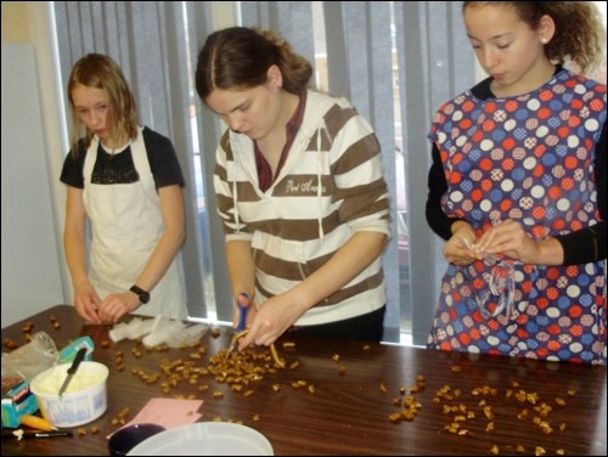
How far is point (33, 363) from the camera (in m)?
1.46
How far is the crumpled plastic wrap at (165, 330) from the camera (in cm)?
158.6
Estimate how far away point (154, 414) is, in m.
1.21
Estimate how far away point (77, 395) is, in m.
1.18
